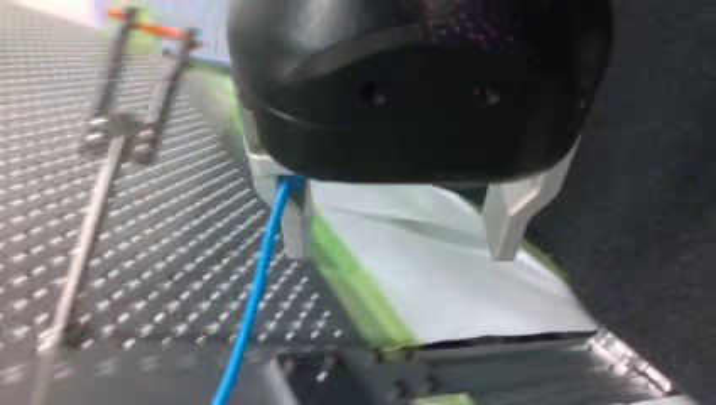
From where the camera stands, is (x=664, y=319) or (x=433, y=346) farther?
(x=664, y=319)

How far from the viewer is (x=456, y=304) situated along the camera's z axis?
489mm

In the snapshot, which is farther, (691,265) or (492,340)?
(691,265)

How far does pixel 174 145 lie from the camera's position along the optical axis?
519 mm

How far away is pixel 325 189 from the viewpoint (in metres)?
0.61

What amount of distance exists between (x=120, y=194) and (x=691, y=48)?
0.62 m

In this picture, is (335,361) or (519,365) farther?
(519,365)

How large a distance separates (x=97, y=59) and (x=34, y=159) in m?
0.31

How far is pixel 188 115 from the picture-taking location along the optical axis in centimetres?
61.2

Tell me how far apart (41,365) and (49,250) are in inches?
3.66

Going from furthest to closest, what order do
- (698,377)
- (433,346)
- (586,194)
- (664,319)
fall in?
(586,194), (664,319), (698,377), (433,346)

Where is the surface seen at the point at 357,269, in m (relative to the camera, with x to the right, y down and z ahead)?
(-0.006, 0.045, 0.459)

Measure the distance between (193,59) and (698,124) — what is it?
726mm

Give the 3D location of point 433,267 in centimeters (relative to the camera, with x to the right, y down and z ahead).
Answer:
(7.4, 5.2, 54.8)

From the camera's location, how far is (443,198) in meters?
0.82

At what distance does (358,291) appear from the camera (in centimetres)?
42.7

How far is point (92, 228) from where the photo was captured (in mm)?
239

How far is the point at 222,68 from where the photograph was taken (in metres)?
0.88

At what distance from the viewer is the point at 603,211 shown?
0.66m

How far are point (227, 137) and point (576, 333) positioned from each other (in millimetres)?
452

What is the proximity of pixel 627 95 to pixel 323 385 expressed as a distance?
570 millimetres

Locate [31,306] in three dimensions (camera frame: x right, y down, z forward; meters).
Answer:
(-0.173, 0.046, 0.268)

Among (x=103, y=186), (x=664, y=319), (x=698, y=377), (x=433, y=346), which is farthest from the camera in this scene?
(x=664, y=319)
